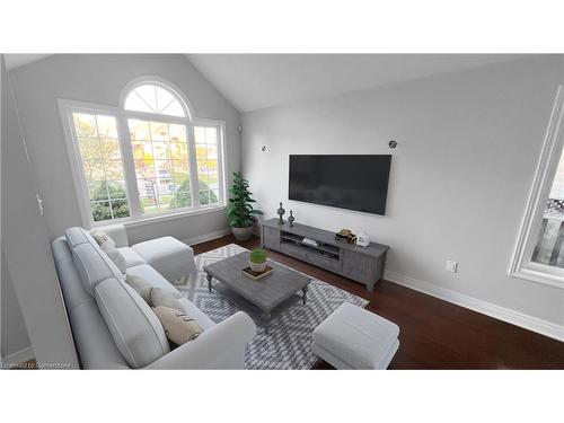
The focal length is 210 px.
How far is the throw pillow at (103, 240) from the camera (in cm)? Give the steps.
Edges: (91, 233), (115, 247)
Physical span ≈ 26.3 cm
Span in the image = √((115 − 91)² + (247 − 233)²) = 28 px
Depth = focal length × physical span ÷ span in the image = 210 × 26.3 ÷ 28 = 197.2 cm
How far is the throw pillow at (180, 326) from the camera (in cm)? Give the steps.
Edges: (160, 305), (181, 345)
Physical span ≈ 23.3 cm
Span in the image = √((181 − 160)² + (345 − 305)²) = 45 px
Depth = focal length × physical span ÷ span in the image = 210 × 23.3 ÷ 45 = 108.7 cm
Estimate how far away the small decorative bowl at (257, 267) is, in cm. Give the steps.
Edges: (248, 266), (266, 267)
Physical span ≈ 17.3 cm
Span in the image = √((266 − 248)² + (267 − 266)²) = 18 px
Depth = focal length × physical span ÷ span in the image = 210 × 17.3 ÷ 18 = 201.8 cm
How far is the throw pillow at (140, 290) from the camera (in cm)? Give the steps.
Edges: (125, 274), (151, 300)
Physical span ≈ 24.9 cm
Span in the image = √((151 − 125)² + (300 − 274)²) = 37 px
Depth = focal length × physical span ÷ span in the image = 210 × 24.9 ÷ 37 = 141.3 cm
